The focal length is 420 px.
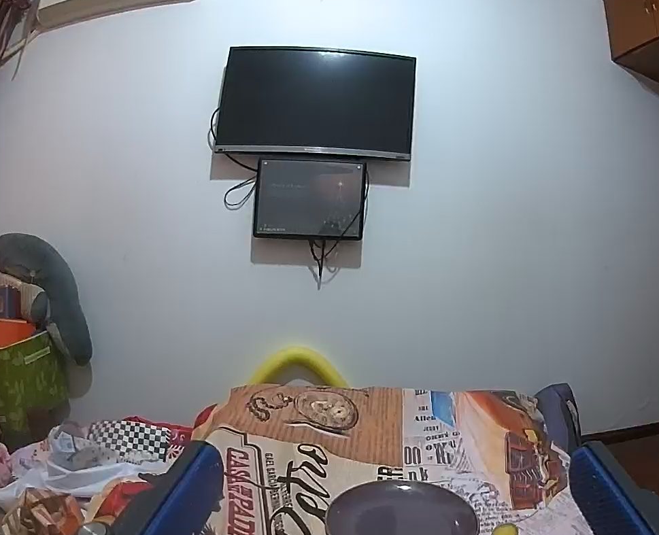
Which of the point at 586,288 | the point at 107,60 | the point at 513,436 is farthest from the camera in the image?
the point at 586,288

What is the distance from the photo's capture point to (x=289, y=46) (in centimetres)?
146.1

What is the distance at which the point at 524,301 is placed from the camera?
5.331ft

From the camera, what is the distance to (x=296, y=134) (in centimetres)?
147.3

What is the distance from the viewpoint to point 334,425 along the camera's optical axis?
0.75 meters

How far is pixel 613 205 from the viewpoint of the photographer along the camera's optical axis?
163.5 centimetres

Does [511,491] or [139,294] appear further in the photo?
[139,294]

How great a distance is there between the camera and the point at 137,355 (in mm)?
1535

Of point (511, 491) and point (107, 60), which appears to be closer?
point (511, 491)

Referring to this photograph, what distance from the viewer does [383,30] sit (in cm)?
154.6

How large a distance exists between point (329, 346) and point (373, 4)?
4.747 ft

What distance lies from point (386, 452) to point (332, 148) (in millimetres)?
1104

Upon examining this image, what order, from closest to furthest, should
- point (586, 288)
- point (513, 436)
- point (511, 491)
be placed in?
point (511, 491) < point (513, 436) < point (586, 288)

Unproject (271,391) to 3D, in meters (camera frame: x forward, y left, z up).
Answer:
(0.814, 0.121, -0.246)

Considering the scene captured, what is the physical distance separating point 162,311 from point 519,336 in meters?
1.47

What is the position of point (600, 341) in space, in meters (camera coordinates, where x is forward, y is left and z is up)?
(1.661, -1.280, -0.324)

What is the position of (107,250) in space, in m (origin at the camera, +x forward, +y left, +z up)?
(1.512, 0.896, 0.094)

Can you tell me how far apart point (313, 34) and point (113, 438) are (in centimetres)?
157.2

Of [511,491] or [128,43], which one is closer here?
[511,491]

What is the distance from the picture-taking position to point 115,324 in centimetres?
152.3

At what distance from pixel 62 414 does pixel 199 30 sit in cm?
169.2

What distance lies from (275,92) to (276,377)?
1.07 metres

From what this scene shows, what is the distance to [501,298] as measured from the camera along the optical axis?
63.70 inches
